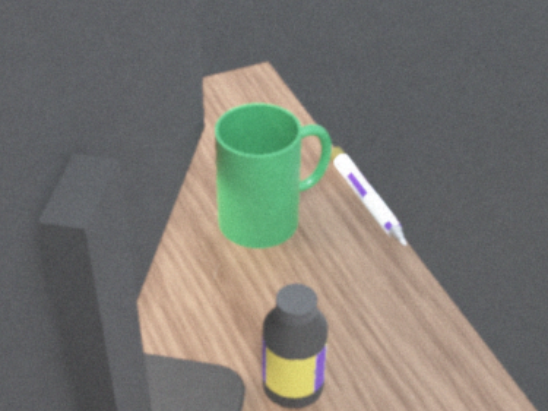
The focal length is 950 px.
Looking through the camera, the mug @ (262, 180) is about 81 cm away.
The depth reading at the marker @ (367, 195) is 90 cm.
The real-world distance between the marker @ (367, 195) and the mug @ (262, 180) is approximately 13 cm.
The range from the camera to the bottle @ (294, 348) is 68 cm.
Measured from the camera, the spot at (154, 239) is 72 cm away.
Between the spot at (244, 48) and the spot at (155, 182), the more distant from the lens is the spot at (244, 48).
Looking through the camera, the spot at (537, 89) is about 231 cm away.
